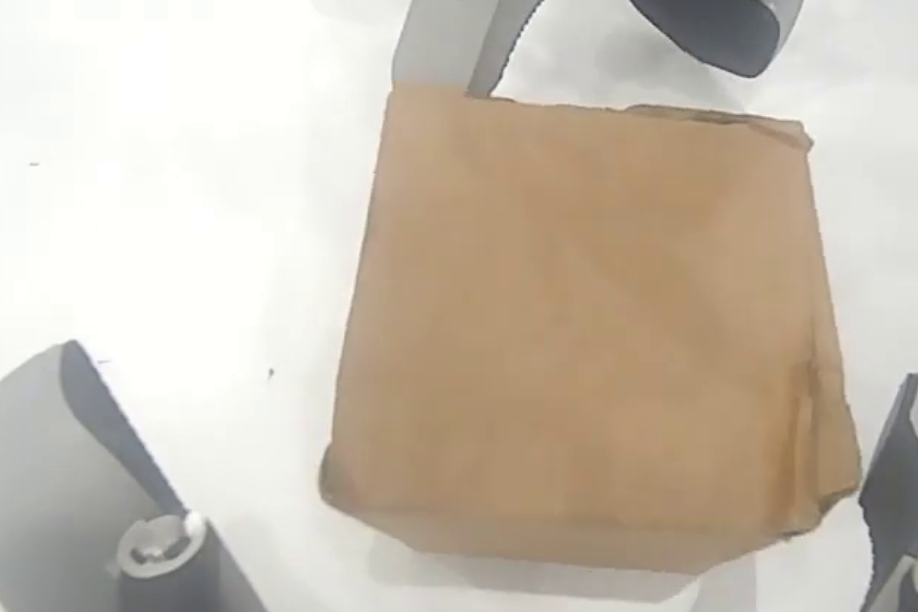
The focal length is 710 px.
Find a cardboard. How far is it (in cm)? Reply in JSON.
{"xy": [595, 347], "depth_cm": 11.7}
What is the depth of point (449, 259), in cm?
12.2
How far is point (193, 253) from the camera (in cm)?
20.9
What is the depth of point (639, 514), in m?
0.104
